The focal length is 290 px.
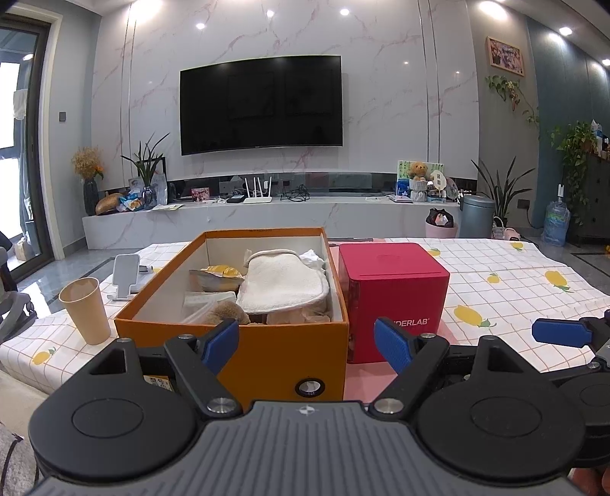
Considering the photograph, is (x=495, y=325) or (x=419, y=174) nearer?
(x=495, y=325)

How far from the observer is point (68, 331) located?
1.135 feet

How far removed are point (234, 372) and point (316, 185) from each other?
1956 mm

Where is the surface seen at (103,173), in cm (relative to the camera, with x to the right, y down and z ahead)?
(-182.1, -72.5, 198.0)

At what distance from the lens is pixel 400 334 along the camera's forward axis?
112 mm

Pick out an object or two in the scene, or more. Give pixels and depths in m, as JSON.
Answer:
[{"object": "phone stand", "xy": [126, 276], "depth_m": 0.475}, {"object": "open orange box", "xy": [267, 347], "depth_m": 0.225}, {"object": "white folded cloth", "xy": [284, 282], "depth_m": 0.404}, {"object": "paper cup", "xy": [85, 309], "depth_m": 0.303}, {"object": "yellow packet", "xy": [221, 272], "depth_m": 0.410}]

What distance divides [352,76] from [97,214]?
2.32 metres

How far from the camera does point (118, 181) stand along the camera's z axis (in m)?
2.06

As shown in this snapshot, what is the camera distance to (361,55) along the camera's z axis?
1709 mm

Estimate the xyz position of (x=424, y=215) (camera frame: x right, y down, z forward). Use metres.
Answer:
(0.817, -0.273, 1.862)

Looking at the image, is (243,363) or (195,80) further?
(195,80)

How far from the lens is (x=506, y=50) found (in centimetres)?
156.9

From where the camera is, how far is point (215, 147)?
6.192ft

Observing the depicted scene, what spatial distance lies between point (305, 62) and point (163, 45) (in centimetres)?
124.4

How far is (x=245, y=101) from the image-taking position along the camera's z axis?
5.803 feet

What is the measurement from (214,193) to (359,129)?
1209 mm

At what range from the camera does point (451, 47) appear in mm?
1626

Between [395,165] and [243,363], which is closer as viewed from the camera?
[243,363]
